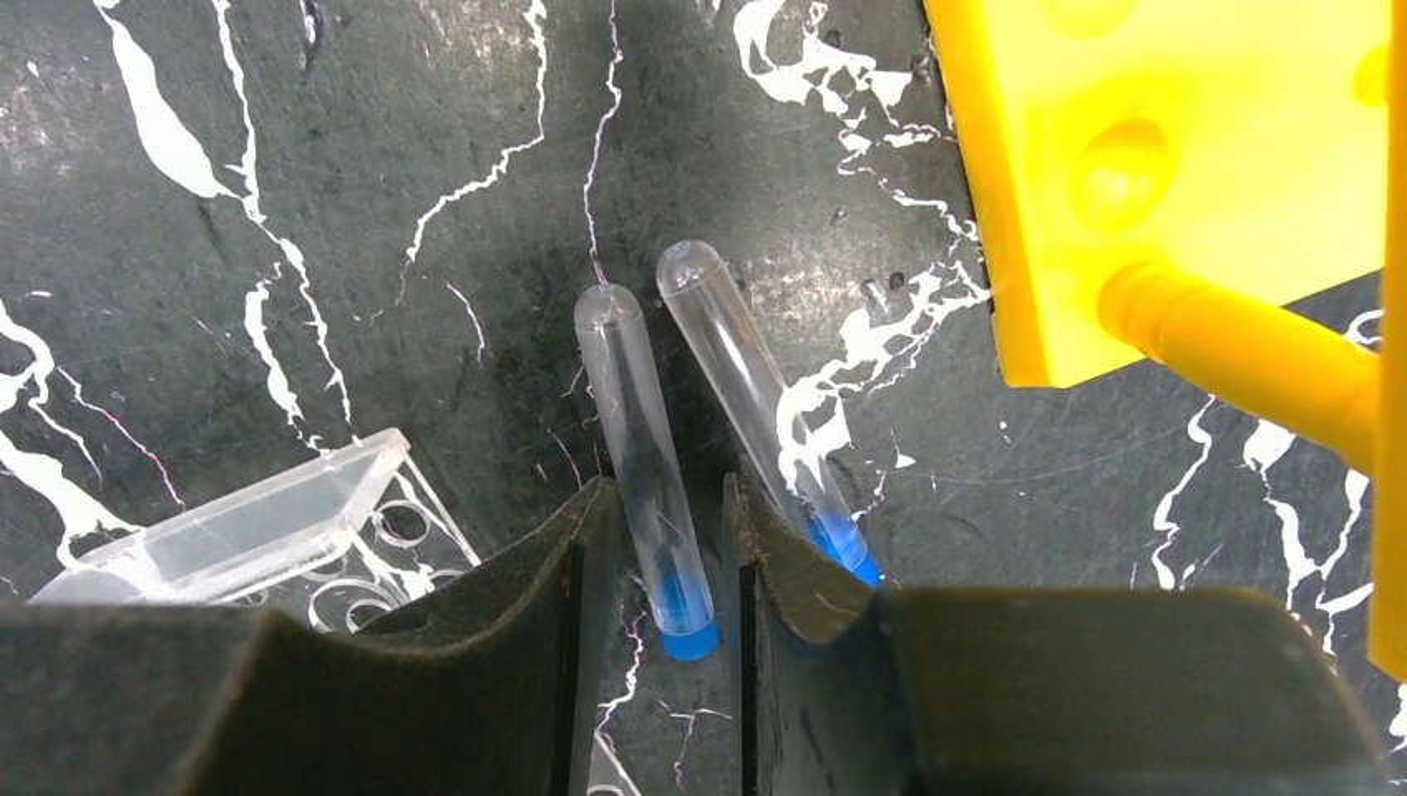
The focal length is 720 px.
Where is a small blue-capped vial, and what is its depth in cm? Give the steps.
Location: (618, 357)
Edges: (618, 479), (678, 465)
Apparent size = √((678 - 618)² + (479 - 465)²) = 62 px
Physical size ≈ 1.2 cm
Distance from the camera = focal length × physical size / apparent size = 720 × 1.2 / 62 = 13.9 cm
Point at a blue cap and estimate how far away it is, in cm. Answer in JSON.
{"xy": [686, 647], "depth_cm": 16.3}
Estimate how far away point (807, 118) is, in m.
0.12
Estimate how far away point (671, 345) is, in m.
0.14
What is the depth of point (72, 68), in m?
0.11
